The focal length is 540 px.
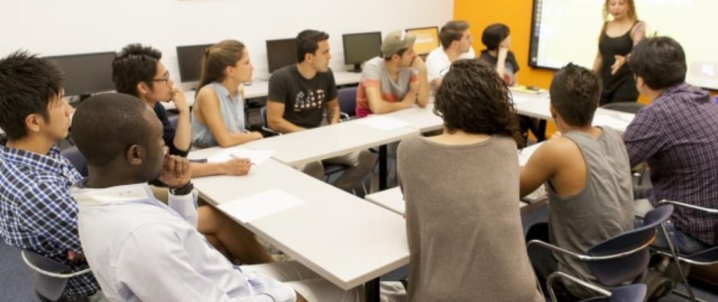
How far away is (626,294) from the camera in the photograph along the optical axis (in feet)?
5.15

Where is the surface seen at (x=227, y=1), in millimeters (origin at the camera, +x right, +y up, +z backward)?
(-1227, 1391, -5020)

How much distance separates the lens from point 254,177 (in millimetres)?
2410

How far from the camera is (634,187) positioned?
288 cm

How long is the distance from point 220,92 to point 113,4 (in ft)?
6.98

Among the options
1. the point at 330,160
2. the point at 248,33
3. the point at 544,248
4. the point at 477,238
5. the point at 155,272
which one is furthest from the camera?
the point at 248,33

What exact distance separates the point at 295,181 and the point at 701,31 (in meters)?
3.98

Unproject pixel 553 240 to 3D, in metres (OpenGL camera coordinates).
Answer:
(0.73, -0.34, -2.02)

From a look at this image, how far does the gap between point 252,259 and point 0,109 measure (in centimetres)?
107

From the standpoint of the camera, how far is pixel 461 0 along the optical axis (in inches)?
254

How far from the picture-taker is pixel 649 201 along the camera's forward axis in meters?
2.51

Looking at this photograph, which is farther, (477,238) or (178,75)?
(178,75)

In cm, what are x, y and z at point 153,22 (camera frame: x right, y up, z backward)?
(-178, 111, -466)

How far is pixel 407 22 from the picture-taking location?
6.30 m

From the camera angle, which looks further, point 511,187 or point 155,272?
point 511,187

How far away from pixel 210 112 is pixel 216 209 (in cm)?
77

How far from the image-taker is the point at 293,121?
11.9 ft

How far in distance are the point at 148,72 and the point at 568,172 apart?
1.88 m

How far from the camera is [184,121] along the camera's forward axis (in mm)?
2709

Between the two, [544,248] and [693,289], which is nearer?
[544,248]

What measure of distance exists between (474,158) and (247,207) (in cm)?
94

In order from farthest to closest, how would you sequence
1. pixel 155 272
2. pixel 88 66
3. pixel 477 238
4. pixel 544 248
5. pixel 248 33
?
1. pixel 248 33
2. pixel 88 66
3. pixel 544 248
4. pixel 477 238
5. pixel 155 272

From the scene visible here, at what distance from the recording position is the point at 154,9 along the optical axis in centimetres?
466
